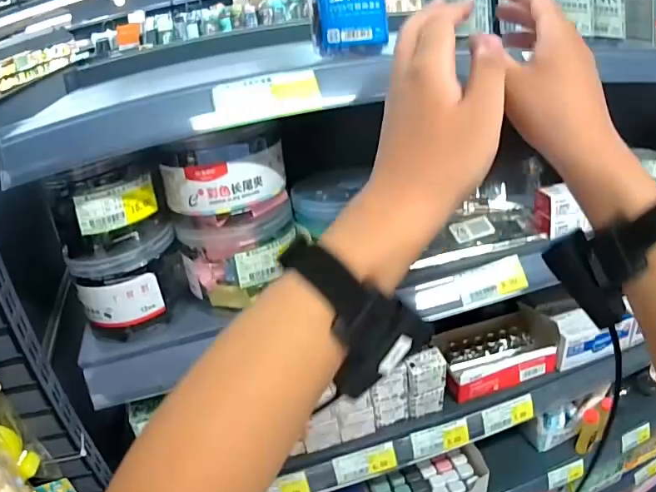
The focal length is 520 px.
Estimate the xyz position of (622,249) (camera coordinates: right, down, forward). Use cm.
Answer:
(16.5, -0.1, 25.6)

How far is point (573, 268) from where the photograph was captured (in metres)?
0.315

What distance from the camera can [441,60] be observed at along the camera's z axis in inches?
11.20

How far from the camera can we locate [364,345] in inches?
11.50

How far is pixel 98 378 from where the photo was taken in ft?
1.466

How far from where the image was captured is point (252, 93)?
15.40 inches

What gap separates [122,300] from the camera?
45.5cm

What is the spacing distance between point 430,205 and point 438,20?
129 millimetres

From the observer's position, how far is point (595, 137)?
267 millimetres

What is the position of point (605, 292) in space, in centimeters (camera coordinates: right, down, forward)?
(18.0, 2.8, 30.0)

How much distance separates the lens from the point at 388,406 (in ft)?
2.104

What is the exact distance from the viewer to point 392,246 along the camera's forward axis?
0.272 m

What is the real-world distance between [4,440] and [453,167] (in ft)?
1.381

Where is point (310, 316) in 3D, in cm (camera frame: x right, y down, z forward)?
(-0.9, 3.6, 26.4)
